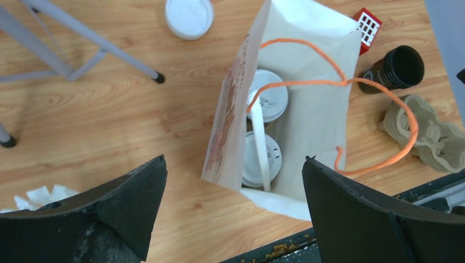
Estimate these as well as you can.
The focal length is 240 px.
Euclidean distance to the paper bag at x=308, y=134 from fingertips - 202 mm
